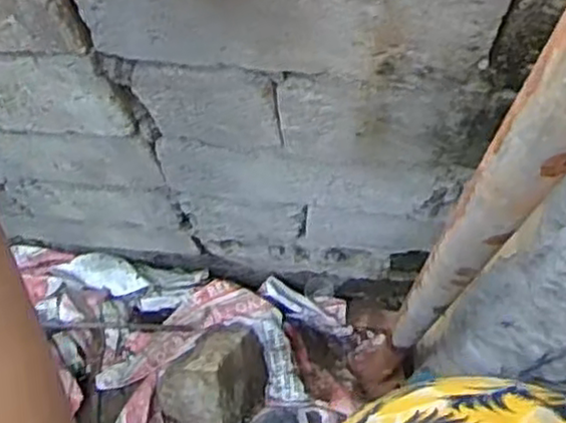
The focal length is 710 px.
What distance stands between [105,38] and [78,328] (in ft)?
3.417

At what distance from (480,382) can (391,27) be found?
334 mm

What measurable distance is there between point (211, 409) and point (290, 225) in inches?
17.73

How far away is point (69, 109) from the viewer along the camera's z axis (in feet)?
2.948

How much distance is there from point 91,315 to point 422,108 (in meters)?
1.089

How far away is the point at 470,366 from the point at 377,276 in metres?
0.376

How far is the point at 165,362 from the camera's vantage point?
62.47 inches

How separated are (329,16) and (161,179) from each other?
533 millimetres

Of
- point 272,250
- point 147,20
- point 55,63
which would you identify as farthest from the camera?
point 272,250

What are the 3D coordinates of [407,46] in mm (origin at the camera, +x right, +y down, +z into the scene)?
(120, -159, 679)

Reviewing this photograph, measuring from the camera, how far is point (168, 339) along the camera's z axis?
164.3 centimetres

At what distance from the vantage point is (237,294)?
5.334 ft

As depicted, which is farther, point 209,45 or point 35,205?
point 35,205

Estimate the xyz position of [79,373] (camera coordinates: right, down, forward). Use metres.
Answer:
(-0.452, 0.361, 1.629)

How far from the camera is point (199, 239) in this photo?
4.727 feet

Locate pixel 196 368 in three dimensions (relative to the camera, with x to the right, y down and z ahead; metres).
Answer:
(-0.177, 0.321, 1.483)

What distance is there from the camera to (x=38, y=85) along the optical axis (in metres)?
0.841

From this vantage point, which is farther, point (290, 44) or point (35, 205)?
point (35, 205)

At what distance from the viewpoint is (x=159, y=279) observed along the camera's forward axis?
5.330ft

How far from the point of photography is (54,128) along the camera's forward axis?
960mm

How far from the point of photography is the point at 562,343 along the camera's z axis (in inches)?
35.79

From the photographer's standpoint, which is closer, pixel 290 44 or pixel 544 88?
pixel 544 88

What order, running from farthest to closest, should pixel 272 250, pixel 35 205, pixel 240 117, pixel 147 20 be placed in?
pixel 272 250, pixel 35 205, pixel 240 117, pixel 147 20
